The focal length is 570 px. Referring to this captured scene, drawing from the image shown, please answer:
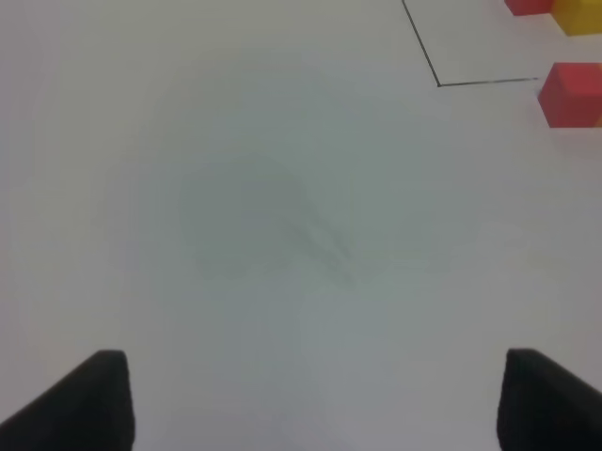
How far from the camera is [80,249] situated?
400mm

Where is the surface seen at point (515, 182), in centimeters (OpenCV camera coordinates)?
(17.3, -3.8, 47.5)

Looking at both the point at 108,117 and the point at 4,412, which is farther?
the point at 108,117

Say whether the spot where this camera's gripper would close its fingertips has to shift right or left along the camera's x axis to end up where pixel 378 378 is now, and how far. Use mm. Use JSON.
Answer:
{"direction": "right", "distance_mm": 43}

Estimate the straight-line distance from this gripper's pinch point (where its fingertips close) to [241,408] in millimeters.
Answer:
239

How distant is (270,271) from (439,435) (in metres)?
0.15

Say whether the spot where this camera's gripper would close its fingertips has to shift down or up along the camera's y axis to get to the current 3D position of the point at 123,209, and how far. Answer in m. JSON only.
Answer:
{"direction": "up", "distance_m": 0.044}

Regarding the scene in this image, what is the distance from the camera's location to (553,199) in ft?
1.54

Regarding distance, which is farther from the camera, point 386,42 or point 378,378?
point 386,42

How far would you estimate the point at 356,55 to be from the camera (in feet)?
1.81

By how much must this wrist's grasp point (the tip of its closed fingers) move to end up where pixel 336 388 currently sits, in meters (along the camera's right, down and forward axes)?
(0.015, 0.070, 0.234)

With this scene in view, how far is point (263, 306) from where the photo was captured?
1.267 feet

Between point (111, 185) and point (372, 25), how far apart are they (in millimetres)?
313

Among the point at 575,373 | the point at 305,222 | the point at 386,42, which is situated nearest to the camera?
the point at 575,373

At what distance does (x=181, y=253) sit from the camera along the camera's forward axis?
0.41 meters

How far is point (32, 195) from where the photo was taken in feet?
1.39

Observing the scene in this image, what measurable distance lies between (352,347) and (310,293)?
0.05 m

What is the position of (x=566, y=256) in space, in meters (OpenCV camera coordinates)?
(0.197, 0.021, 0.435)

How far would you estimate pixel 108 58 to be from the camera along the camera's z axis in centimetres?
51.6

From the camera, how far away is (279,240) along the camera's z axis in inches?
16.51

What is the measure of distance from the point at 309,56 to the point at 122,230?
251 millimetres

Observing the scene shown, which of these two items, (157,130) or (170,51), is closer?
(157,130)

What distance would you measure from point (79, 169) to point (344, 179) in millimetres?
206

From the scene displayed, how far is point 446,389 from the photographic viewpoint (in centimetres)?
36.4

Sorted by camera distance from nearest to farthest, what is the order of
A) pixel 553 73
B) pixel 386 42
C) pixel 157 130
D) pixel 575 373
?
1. pixel 575 373
2. pixel 157 130
3. pixel 553 73
4. pixel 386 42

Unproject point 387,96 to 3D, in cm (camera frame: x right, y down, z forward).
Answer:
(7.4, -12.1, 52.2)

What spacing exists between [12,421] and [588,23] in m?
0.65
